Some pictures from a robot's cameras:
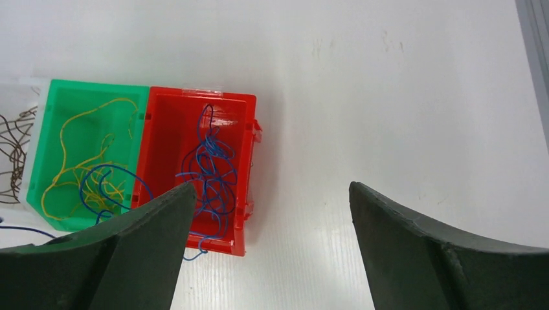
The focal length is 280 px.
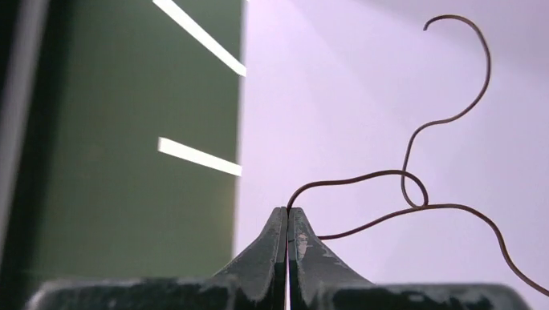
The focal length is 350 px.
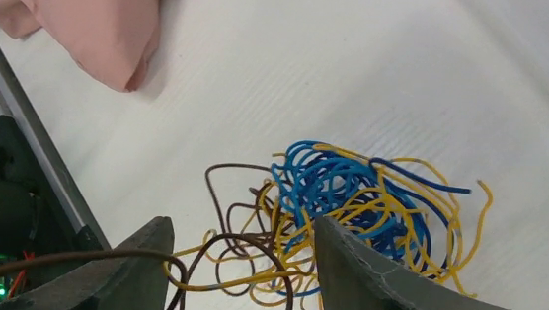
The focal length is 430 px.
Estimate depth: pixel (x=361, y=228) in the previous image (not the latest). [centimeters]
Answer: That's 65.1 centimetres.
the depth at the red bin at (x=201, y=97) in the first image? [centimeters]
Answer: Roughly 30.0 centimetres from the viewpoint.
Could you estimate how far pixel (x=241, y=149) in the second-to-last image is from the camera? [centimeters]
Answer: Close to 79.8 centimetres.
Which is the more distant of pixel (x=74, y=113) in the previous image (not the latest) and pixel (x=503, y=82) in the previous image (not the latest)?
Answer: Pixel (x=74, y=113) in the previous image (not the latest), it's more distant.
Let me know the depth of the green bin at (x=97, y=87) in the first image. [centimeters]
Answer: Looks like 31.5 centimetres.
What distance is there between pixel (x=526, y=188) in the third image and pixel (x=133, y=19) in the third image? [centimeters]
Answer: Somewhere around 25.1 centimetres.
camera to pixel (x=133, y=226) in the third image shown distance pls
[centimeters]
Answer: That's 29.8 centimetres.
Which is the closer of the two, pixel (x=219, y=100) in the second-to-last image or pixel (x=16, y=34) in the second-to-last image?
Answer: Should be pixel (x=219, y=100) in the second-to-last image.
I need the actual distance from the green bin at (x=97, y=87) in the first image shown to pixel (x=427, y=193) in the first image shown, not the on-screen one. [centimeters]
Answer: 40.9 centimetres
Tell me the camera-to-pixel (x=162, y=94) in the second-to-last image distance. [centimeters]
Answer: It's 121.5 centimetres away.
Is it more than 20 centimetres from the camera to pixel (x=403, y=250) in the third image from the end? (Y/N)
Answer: N
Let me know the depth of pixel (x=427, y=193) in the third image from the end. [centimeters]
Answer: It's about 34.3 centimetres away.
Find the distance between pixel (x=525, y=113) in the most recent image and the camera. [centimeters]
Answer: Its depth is about 21.0 centimetres.
